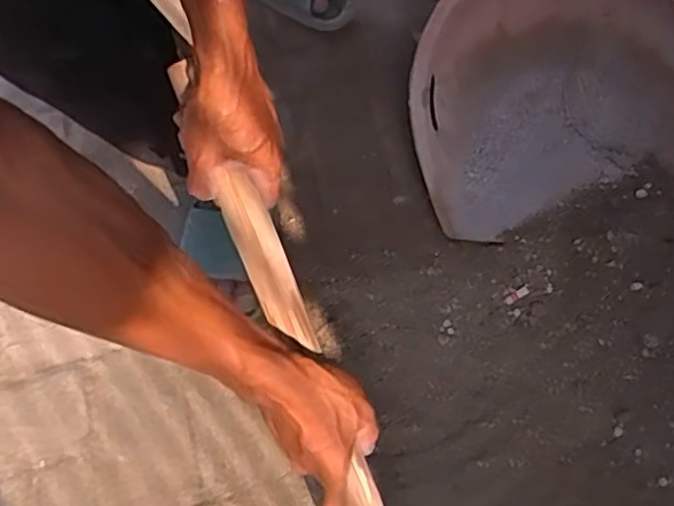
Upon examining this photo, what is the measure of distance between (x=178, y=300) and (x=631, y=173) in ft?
2.23

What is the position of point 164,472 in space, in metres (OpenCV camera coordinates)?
(-0.182, 0.241, 0.806)

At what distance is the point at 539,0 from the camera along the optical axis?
2.893ft

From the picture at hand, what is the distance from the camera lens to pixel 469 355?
80.5 centimetres

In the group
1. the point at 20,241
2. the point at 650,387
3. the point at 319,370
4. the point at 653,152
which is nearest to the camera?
the point at 20,241

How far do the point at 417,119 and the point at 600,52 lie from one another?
0.956ft

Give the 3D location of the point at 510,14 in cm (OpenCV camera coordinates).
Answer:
(25.4, -35.0, 89.9)

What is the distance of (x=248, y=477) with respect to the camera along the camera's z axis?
0.79 m

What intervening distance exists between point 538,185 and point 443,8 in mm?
283

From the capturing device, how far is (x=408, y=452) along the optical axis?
30.12 inches

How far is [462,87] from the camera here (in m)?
0.93

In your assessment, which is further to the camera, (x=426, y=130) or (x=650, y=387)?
(x=426, y=130)

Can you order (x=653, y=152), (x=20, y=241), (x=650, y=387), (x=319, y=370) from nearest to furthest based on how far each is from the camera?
(x=20, y=241)
(x=319, y=370)
(x=650, y=387)
(x=653, y=152)

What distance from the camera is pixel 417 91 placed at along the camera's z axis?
0.88 metres

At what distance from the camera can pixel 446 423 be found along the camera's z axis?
0.77 meters

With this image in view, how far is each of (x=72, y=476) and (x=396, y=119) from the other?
0.59 m

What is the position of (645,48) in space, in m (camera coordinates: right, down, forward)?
(0.441, -0.292, 0.847)

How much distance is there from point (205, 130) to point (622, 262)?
55.8cm

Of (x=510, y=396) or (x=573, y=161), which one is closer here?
(x=510, y=396)

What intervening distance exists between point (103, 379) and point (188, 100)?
45.6 centimetres

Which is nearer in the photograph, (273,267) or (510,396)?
(273,267)

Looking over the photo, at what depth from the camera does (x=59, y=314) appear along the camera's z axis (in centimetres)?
39.8

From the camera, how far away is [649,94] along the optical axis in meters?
0.85
